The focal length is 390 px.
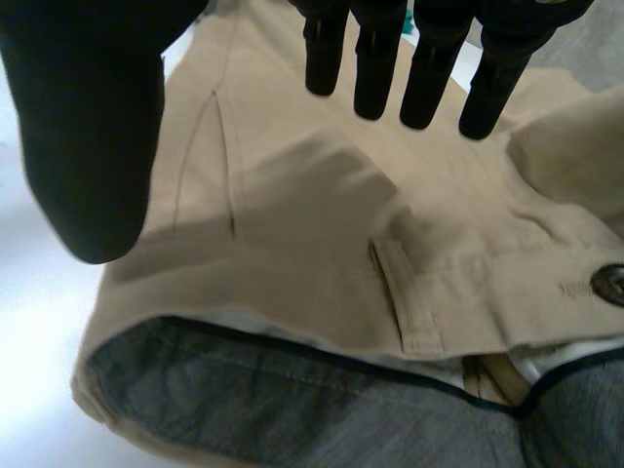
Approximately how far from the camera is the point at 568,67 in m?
0.637

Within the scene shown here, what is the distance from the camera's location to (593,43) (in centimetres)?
60.8

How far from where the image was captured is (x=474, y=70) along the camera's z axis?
56.1cm

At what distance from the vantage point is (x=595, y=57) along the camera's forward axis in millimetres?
611

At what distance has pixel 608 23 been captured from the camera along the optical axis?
587mm

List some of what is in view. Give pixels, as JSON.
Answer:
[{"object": "waistband", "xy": [458, 293]}]
